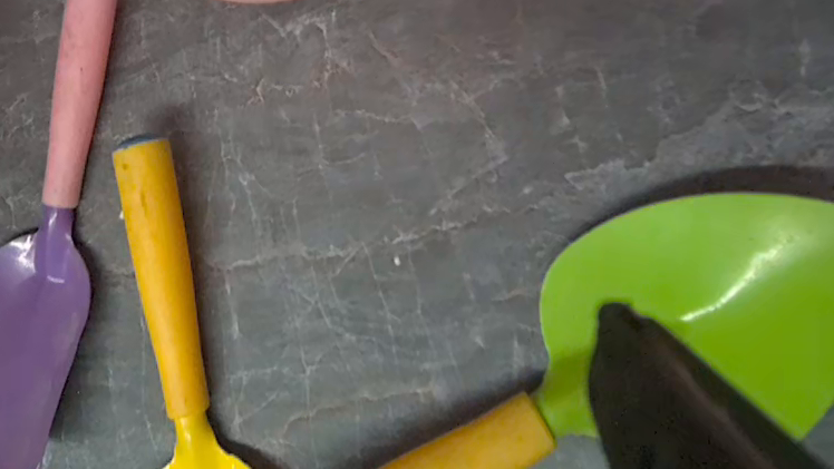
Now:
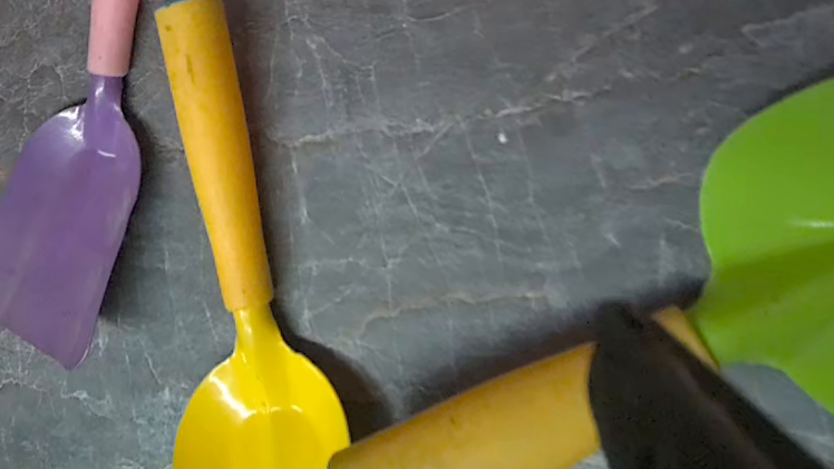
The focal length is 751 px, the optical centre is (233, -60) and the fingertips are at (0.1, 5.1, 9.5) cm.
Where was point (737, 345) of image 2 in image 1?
[566, 421]
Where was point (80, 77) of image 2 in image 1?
[32, 208]
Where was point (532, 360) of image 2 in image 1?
[421, 443]
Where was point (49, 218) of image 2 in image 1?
out of view
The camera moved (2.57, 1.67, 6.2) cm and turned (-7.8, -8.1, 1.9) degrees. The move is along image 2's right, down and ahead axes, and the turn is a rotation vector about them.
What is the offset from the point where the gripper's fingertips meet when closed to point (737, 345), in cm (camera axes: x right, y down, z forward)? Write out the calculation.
In image 1: (566, 421)
Lens distortion: small
Corrected for the turn = (566, 421) rotated by (7.8, 8.1, -1.9) degrees = (686, 304)
Disparity in x = 686 − 737 = -51 px
Pixels from centre = 686 − 233 = 453 px
Depth = (focal length × move right − pixels from centre × move ahead) / disparity = (751 × 2.57 − 453 × 6.2) / (-51) = (1930.07 − 2808.6) / (-51) = -878.53 / (-51) = 17.2 cm
Right of the camera ≈ 11.5 cm
Down from the camera ≈ 8.6 cm
Offset = (right, down, depth) − fingertips = (11.5, 8.6, 17.2) − (0.1, 5.1, 9.5) = (11.4, 3.5, 7.7) cm
Between the fingers? no
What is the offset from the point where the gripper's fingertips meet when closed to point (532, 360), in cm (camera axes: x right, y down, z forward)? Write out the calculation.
In image 1: (421, 443)
Lens distortion: small, but non-square pixels can throw off triangulation
Depth by eye ≈ 21.4 cm
Right of the camera ≈ 8.5 cm
Down from the camera ≈ 11.2 cm
Offset = (right, down, depth) − fingertips = (8.5, 11.2, 21.4) − (0.1, 5.1, 9.5) = (8.4, 6.1, 11.9) cm
Between the fingers? no
